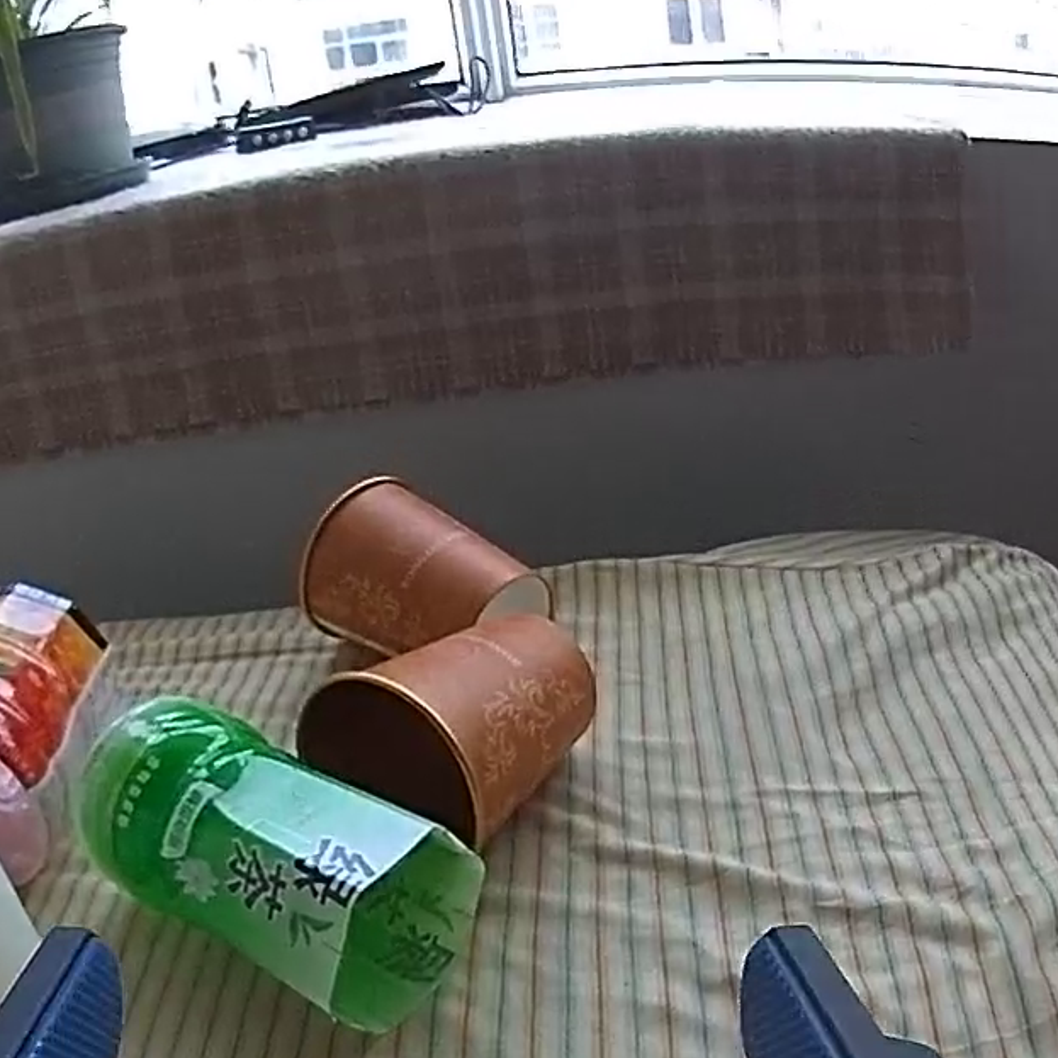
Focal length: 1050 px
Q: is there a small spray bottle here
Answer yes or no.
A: no
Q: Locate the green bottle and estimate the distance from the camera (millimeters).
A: (x=284, y=855), 269 mm
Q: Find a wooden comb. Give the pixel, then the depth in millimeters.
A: This image doesn't seem to have a wooden comb in it.
